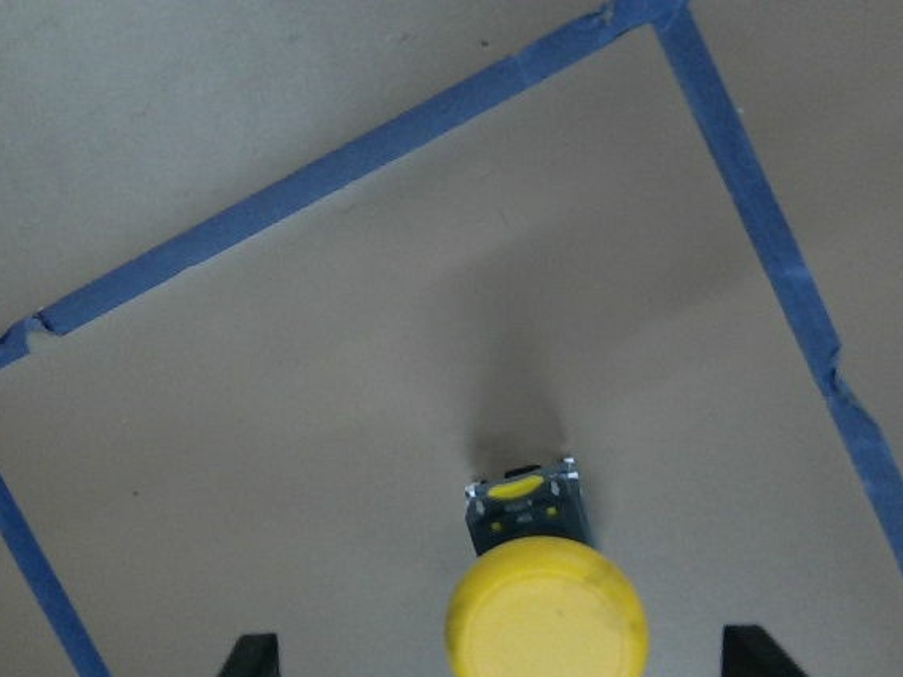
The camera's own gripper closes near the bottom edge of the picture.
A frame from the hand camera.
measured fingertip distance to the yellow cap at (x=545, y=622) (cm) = 1.4
